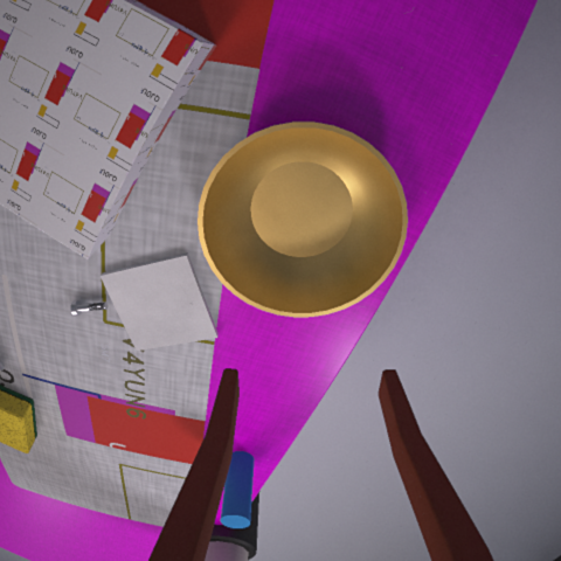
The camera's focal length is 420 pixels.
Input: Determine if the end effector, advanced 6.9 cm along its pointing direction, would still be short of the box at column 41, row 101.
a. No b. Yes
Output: b
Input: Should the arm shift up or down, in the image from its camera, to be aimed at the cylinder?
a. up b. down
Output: b
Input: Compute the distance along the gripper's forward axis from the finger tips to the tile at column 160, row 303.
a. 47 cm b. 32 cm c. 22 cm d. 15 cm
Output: d
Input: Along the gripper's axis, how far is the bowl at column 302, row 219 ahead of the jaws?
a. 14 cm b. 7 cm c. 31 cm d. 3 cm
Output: a
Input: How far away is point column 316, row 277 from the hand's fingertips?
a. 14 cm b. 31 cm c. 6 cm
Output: a
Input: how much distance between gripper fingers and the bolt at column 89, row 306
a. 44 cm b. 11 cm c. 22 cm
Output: c
